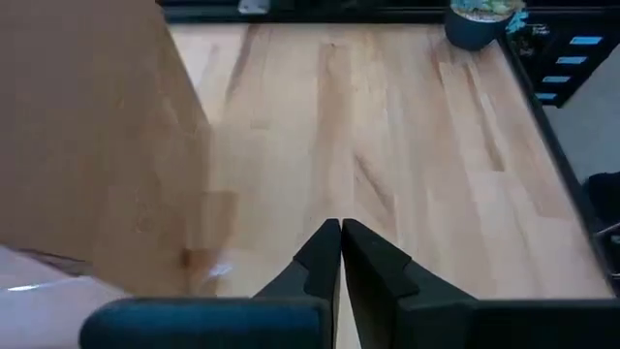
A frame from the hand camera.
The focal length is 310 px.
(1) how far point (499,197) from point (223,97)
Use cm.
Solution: 39.1 centimetres.
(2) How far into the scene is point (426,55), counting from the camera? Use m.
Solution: 0.508 metres.
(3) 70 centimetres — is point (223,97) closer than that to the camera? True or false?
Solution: True.
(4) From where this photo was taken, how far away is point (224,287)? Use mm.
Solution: 314 millimetres.
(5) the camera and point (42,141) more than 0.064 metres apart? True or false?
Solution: True.
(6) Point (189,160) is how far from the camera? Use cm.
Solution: 33.6 centimetres.
